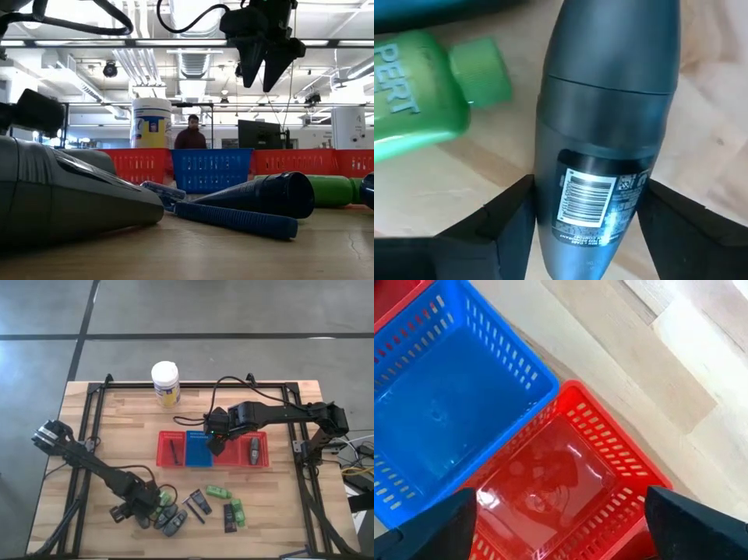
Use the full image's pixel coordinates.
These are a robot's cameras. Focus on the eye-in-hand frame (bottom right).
Seen from the wrist camera, the blue basket seen at (425,424) is offset from the fingertips by 10.7 cm left.
Moving straight along its axis, the tool tip reaches the level of the blue basket seen at (425,424) after 16.0 cm.
